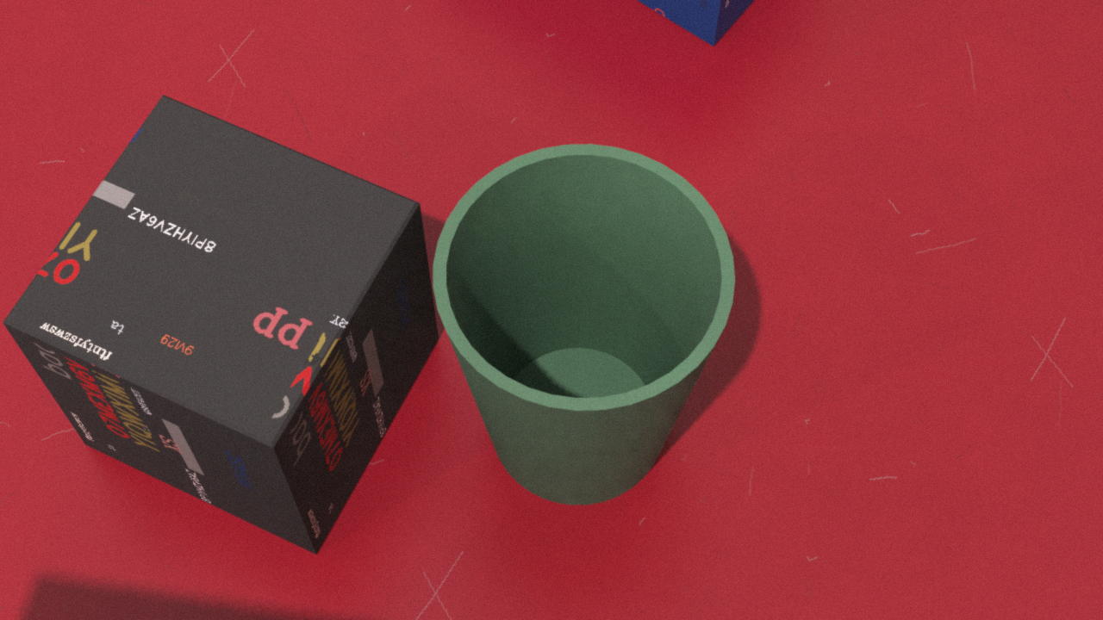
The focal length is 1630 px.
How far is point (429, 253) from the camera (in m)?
0.47
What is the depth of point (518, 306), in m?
0.42
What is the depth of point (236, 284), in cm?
37.6
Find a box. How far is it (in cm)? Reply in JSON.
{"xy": [233, 319], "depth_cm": 37.2}
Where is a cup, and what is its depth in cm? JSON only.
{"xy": [582, 312], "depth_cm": 43.4}
